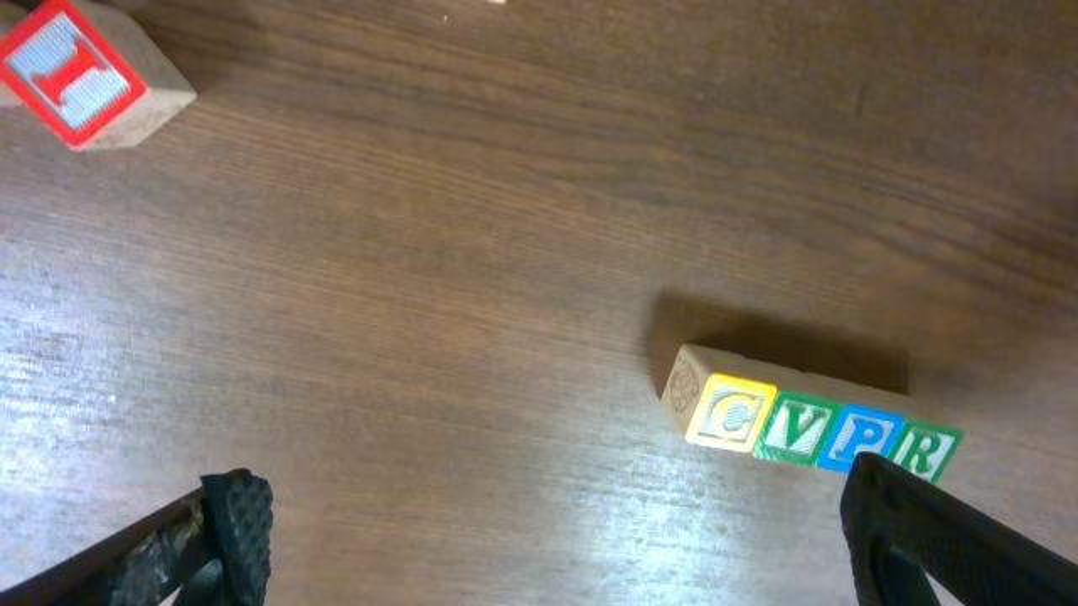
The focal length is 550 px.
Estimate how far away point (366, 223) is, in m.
0.202
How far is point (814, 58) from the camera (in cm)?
20.4
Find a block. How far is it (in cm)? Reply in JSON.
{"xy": [88, 73], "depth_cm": 15.1}
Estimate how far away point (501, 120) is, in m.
0.197
